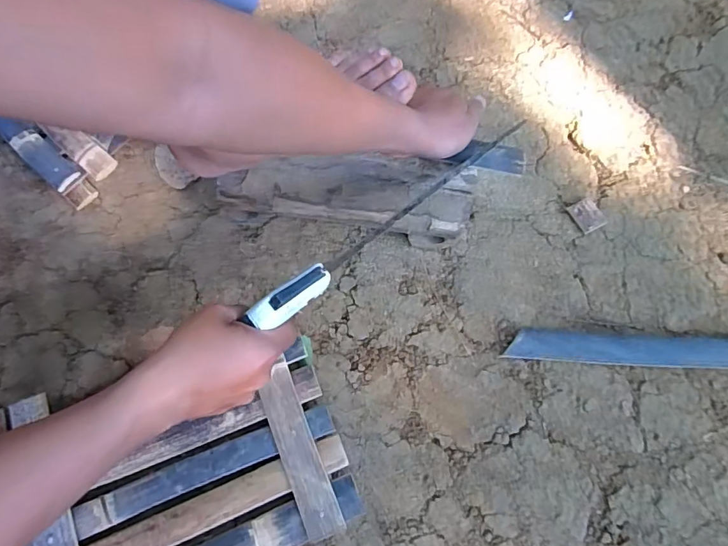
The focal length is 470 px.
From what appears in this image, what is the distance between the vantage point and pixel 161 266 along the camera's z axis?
573mm

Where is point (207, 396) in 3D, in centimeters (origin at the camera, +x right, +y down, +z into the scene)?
(-12.3, 9.6, 36.8)

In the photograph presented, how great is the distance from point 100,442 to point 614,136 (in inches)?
27.84

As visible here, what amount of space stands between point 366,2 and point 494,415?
2.015ft

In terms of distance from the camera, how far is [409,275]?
0.586 metres

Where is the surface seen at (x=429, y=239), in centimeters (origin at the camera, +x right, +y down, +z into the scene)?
(7.8, -4.2, 58.0)

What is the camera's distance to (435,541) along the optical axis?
51.0 centimetres

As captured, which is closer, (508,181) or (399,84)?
(399,84)

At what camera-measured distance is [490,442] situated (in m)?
0.542

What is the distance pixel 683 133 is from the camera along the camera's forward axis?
69.1 cm

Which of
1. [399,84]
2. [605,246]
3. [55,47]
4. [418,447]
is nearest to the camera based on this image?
[55,47]

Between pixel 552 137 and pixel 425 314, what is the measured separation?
1.050 ft

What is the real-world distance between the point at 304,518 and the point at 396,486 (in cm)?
10.4

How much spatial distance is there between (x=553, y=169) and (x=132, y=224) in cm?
56.4

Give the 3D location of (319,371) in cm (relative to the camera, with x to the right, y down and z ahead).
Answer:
(-5.2, 11.2, 54.4)

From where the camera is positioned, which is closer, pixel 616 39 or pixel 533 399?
pixel 533 399

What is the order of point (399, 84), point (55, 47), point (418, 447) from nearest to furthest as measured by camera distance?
point (55, 47)
point (399, 84)
point (418, 447)

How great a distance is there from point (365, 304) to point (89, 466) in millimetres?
330

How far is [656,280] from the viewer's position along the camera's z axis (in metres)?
0.617

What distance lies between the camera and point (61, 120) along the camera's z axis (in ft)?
0.675

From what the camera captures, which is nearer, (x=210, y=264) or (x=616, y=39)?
(x=210, y=264)

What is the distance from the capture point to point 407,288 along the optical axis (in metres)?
0.581

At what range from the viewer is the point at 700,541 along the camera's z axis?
20.67 inches
